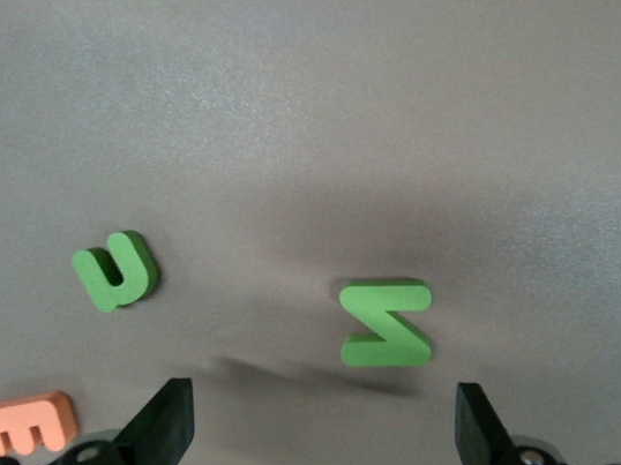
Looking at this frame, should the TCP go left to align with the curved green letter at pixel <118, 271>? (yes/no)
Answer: Yes.
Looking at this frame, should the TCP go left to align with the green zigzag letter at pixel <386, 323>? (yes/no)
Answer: No.
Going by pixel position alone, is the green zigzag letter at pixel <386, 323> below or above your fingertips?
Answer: Above.
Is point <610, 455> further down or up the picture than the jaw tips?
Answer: Down.
